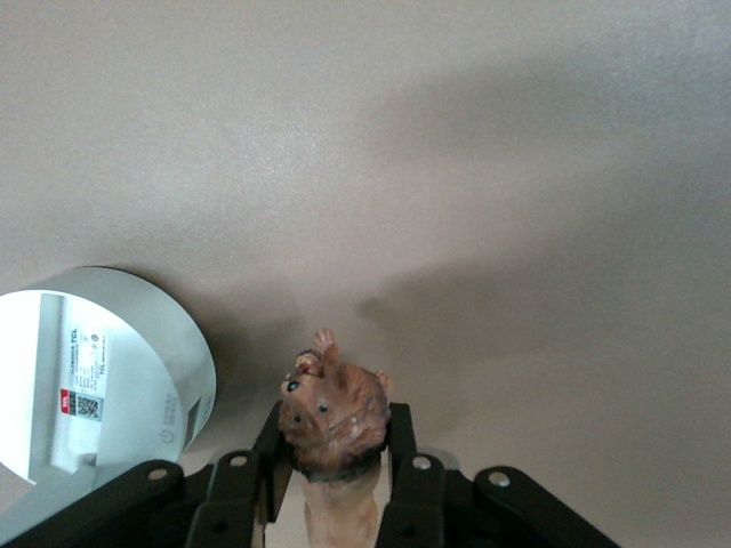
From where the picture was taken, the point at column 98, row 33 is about 194 mm away.
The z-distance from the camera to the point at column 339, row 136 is 197 mm.
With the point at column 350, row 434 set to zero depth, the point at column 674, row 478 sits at 111 mm.
